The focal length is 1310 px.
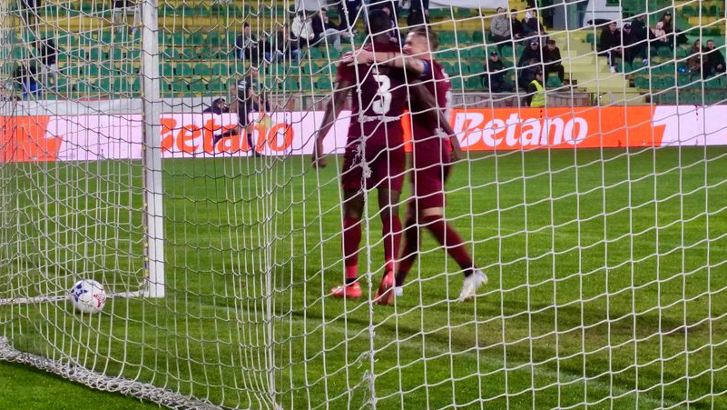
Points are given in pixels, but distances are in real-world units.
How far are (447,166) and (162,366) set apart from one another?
2146 mm

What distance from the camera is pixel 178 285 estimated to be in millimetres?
8581

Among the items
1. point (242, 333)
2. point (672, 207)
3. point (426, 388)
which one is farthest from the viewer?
point (672, 207)

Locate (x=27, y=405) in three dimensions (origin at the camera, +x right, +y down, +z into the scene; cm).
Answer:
(-136, 81, 535)

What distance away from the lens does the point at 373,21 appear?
21.3ft

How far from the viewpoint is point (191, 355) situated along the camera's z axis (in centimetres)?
633

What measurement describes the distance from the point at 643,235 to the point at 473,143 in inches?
366

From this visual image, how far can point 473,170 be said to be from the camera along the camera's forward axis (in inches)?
679

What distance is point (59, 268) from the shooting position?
777cm

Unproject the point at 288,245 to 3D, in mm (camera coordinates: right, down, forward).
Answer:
(-623, 338, 10908)

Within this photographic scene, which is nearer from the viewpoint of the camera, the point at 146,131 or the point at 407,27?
the point at 407,27

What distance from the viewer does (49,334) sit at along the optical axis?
696cm

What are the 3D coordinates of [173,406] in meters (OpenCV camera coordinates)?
(-0.76, 0.81, 5.29)

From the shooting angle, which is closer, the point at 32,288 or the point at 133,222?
the point at 32,288

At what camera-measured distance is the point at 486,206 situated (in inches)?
515

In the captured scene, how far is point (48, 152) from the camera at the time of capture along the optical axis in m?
7.98

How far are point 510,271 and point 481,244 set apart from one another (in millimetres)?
1112

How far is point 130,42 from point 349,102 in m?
1.57

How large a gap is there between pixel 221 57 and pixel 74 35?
1605 mm

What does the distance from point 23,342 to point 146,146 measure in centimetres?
123

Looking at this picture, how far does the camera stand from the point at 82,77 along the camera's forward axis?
24.7 ft

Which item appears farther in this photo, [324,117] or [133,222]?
[133,222]

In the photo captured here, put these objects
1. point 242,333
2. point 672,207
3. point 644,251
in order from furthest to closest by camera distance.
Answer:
point 672,207, point 644,251, point 242,333
